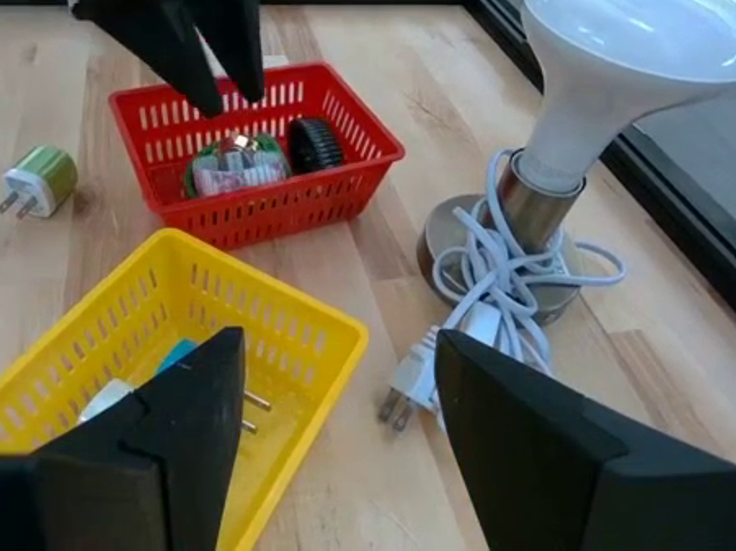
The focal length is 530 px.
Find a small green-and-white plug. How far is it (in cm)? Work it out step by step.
Location: (41, 176)
Endpoints: (16, 165), (57, 206)
Span in pixels = sqrt((57 - 16)^2 + (206 - 165)^2) = 58 px
Real span: about 3.3 cm
Depth = focal length * real span / span in pixels = 530 * 3.3 / 58 = 30.2 cm
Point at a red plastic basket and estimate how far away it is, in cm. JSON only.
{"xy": [242, 217], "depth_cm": 30.1}
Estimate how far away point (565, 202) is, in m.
0.274
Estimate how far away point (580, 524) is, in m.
0.061
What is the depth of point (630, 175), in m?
0.407
